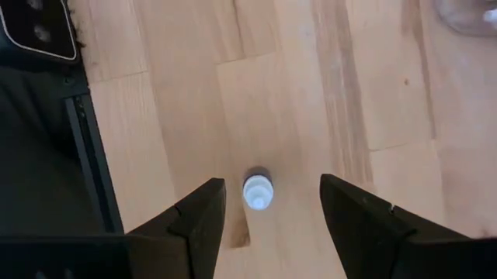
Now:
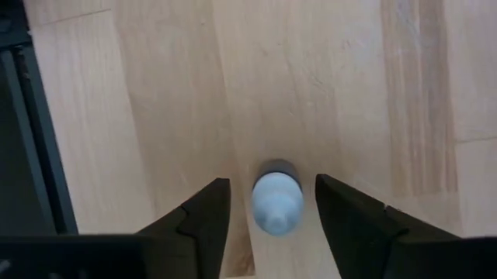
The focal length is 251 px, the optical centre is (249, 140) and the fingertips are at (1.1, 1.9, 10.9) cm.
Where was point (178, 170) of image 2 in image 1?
[194, 172]
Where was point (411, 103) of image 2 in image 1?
[341, 127]
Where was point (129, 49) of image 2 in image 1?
[160, 97]
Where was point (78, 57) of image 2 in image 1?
[123, 103]
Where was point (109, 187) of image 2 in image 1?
[144, 185]
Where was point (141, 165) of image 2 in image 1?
[168, 170]
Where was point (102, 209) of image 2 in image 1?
[138, 200]
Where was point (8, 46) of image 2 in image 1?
[71, 96]
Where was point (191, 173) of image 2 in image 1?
[203, 173]
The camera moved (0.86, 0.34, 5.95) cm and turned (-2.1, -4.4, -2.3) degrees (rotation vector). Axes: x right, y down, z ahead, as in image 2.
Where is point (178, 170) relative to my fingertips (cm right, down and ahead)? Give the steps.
In image 1: (194, 172)
Lens distortion: small
Corrected for the turn = (194, 172) rotated by (2.1, 4.4, 2.3) degrees = (213, 161)
Disparity in x = 213 - 178 = 35 px
Pixels from centre = 213 - 249 = -36 px
Depth = (focal length * move right - pixels from centre * move ahead) / disparity = (251 * 0.86 - (-36) * 5.95) / 35 = (215.86 - (-214.2)) / 35 = 430.06 / 35 = 12.3 cm
Right of the camera = (x - centre x) * depth / focal length = (178 - 249) * 12.3 / 251 = -3.5 cm
Down from the camera = (y - centre y) * depth / focal length = (170 - 140) * 12.3 / 251 = 1.5 cm
Offset = (right, down, depth) - fingertips = (-3.5, 1.5, 12.3) - (1.1, 1.9, 10.9) = (-4.6, -0.4, 1.4) cm
Is that point where the fingertips would close? maybe
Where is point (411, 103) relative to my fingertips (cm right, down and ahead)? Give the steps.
In image 1: (341, 127)
Lens distortion: small
Corrected for the turn = (341, 127) rotated by (2.1, 4.4, 2.3) degrees = (364, 121)
Disparity in x = 364 - 411 = -47 px
Pixels from centre = 364 - 249 = 115 px
Depth = (focal length * move right - pixels from centre * move ahead) / disparity = (251 * 0.86 - 115 * 5.95) / (-47) = (215.86 - 684.25) / (-47) = -468.39 / (-47) = 10.0 cm
Right of the camera = (x - centre x) * depth / focal length = (411 - 249) * 10.0 / 251 = 6.5 cm
Down from the camera = (y - centre y) * depth / focal length = (103 - 140) * 10.0 / 251 = -1.5 cm
Offset = (right, down, depth) - fingertips = (6.5, -1.5, 10.0) - (1.1, 1.9, 10.9) = (5.4, -3.4, -0.9) cm
Is that point where the fingertips would close? no
